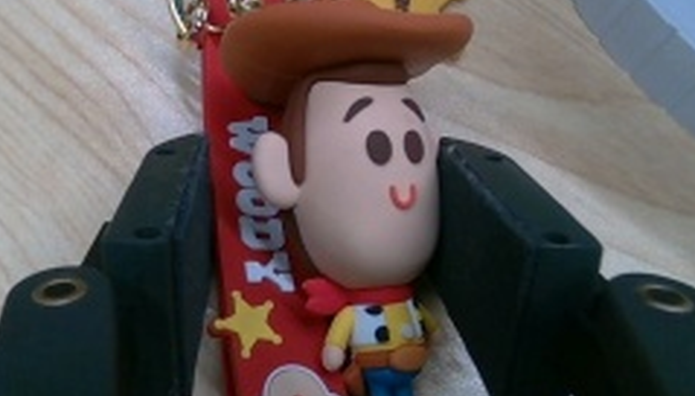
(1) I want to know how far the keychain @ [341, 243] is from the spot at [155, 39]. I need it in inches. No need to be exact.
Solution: approx 3 inches
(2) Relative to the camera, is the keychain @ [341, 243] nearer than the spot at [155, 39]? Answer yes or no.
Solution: yes
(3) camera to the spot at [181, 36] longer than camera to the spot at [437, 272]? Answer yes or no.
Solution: yes
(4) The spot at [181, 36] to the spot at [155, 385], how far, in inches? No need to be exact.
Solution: I get 3 inches.
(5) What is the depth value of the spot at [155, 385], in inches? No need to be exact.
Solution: 3 inches.
